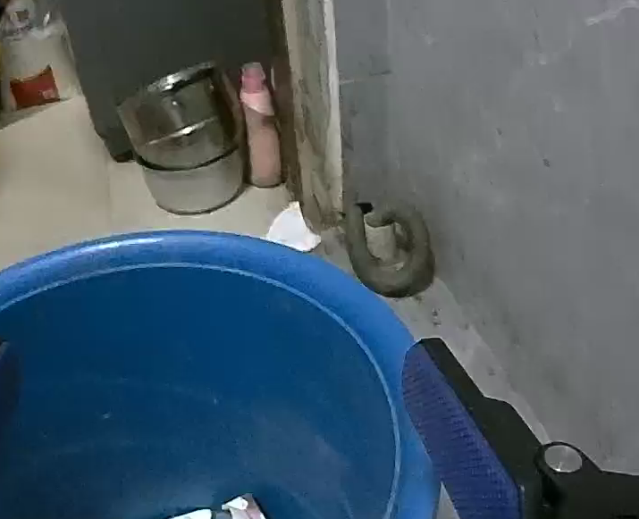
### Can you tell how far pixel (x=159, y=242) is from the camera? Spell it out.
thirty-one centimetres

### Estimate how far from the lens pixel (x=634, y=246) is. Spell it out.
forty-four centimetres

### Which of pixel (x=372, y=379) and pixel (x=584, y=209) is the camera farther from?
pixel (x=584, y=209)

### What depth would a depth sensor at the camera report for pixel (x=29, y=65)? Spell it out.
one hundred thirty-seven centimetres

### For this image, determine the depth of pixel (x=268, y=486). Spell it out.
thirty-nine centimetres

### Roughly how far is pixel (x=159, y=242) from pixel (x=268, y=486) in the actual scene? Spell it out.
twenty-one centimetres

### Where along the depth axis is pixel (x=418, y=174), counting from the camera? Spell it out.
eighty-three centimetres

